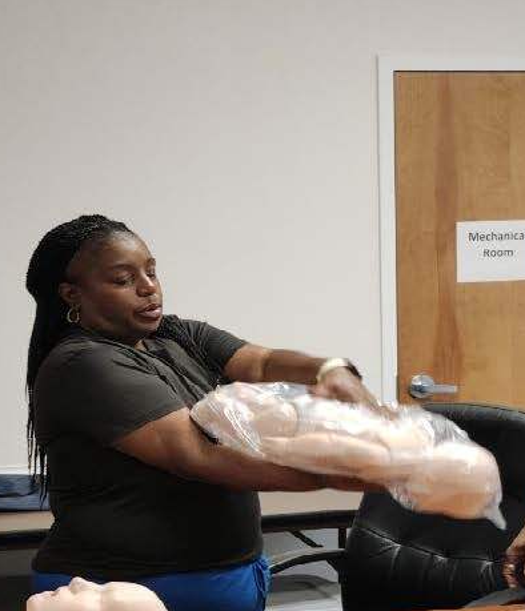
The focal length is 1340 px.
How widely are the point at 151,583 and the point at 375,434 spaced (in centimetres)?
53

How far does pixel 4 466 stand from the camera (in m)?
4.51

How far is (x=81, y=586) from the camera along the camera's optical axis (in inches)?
79.8

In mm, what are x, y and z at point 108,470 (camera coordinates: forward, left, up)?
(2301, 268, -287)

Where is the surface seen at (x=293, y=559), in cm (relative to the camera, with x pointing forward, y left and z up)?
(333, -8, -64)

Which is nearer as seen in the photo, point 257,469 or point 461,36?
point 257,469

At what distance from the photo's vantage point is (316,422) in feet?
6.77

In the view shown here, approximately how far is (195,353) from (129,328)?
1.05ft

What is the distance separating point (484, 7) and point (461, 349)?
1261 millimetres

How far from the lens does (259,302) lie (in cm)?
480

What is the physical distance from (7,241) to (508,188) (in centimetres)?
188

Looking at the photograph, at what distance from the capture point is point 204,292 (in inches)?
187

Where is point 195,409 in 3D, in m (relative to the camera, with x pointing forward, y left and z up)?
(2.16, 0.11, -0.17)

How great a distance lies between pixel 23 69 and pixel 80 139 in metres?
0.30

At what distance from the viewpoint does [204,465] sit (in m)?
2.16

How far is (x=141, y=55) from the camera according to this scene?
15.3 ft

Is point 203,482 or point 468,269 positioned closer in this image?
point 203,482

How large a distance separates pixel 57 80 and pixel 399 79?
49.0 inches

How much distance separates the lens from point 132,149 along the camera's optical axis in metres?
4.66

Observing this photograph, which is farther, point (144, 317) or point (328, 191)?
point (328, 191)

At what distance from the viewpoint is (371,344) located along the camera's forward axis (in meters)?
4.94
